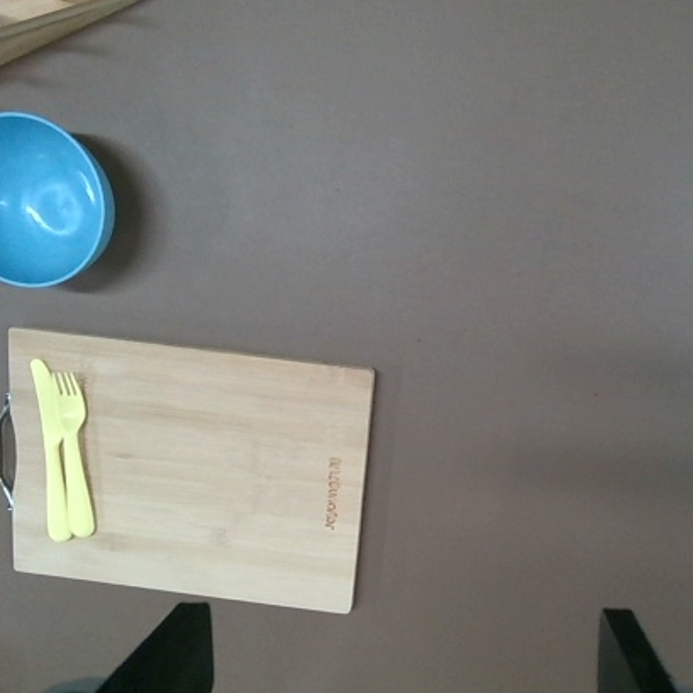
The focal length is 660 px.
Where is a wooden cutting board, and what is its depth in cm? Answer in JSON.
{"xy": [226, 458], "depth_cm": 60.3}
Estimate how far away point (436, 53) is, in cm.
54.1
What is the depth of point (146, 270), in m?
0.582
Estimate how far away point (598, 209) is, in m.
0.563
